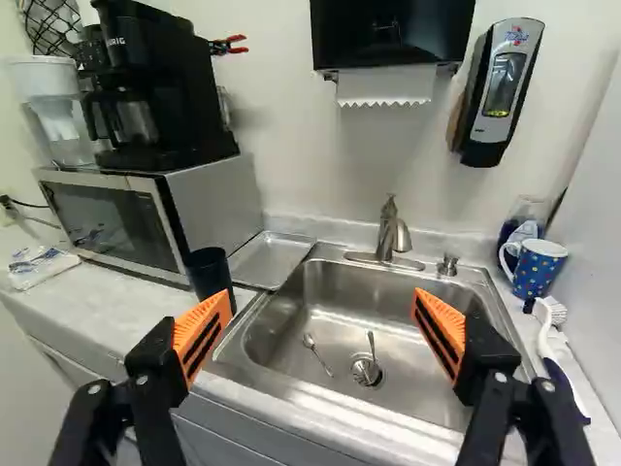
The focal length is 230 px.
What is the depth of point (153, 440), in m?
0.082
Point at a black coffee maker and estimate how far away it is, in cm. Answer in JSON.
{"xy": [151, 107], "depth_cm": 58.4}
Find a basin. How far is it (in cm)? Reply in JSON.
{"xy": [335, 298], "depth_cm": 79.4}
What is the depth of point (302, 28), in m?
0.648
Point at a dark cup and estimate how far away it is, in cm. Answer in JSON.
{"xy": [214, 271], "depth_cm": 48.4}
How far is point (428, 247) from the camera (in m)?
0.792
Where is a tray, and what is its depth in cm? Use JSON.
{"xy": [262, 264], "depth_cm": 74.8}
